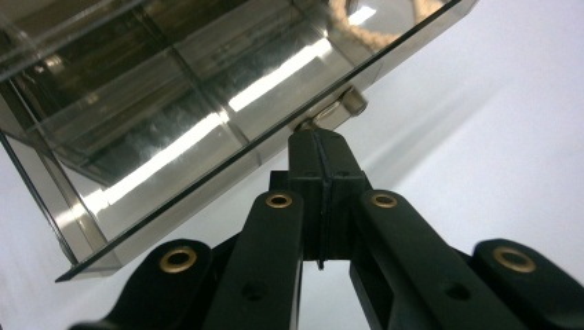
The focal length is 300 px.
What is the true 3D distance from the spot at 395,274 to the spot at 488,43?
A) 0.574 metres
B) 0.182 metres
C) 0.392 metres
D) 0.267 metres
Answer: D) 0.267 metres
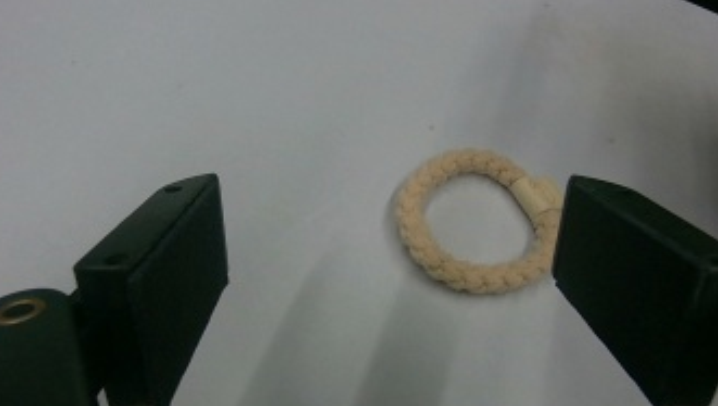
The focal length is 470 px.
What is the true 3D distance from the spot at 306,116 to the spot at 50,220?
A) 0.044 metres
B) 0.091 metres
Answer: B) 0.091 metres
